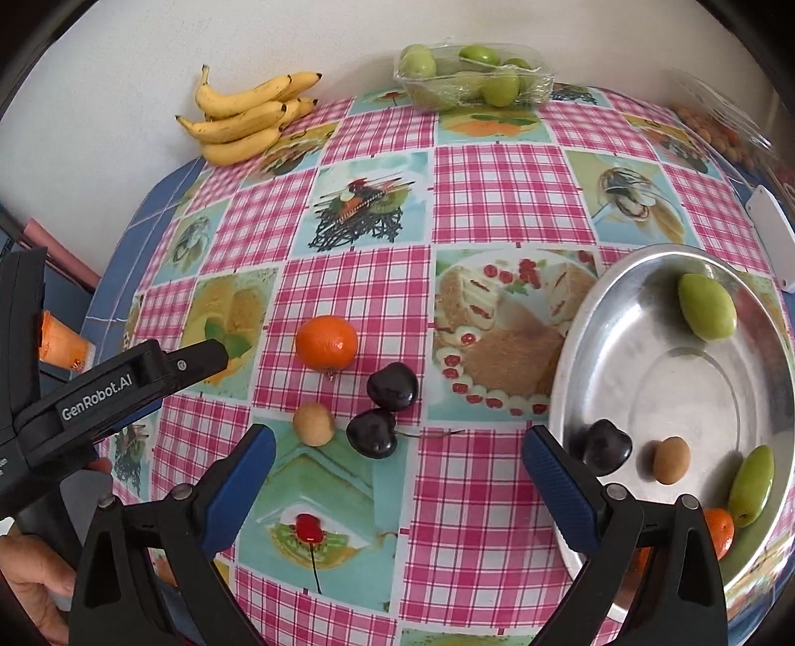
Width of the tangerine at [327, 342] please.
3.6 cm
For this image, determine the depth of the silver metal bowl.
14.2 cm
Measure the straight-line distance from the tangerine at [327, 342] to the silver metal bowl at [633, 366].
18.2 cm
